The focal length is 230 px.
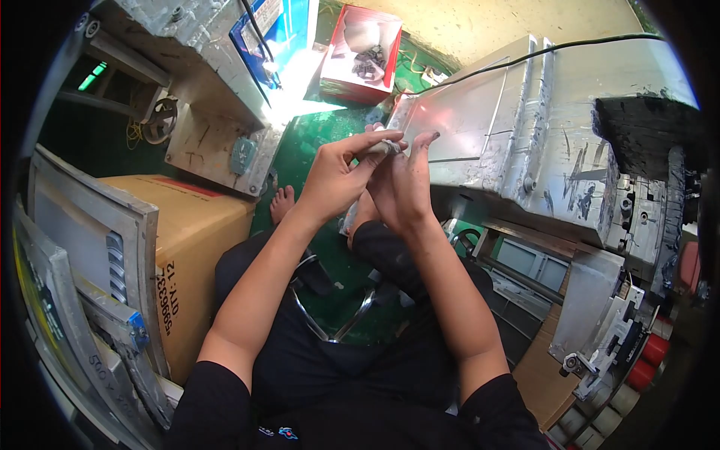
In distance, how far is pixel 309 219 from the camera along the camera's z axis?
26.4 centimetres

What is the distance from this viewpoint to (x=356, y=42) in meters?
0.639

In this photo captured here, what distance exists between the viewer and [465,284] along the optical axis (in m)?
0.282

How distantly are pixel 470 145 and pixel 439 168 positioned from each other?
0.269ft

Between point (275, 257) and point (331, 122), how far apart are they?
2.236ft

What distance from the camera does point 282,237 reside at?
267 mm

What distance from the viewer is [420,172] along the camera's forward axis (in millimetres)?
244

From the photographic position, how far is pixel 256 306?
267 mm

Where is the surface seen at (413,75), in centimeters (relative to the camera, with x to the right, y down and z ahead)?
(20.6, -65.2, 80.4)

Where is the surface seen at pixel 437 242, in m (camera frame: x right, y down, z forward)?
(0.089, 0.017, 0.273)

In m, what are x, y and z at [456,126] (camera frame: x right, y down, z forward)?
(0.322, -0.360, 0.703)

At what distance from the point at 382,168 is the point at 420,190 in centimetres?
7.1

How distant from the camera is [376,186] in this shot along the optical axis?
0.310m

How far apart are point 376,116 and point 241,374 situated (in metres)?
0.901

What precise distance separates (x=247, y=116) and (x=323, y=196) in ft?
1.765

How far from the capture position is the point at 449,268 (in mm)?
278

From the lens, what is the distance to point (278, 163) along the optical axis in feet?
2.578
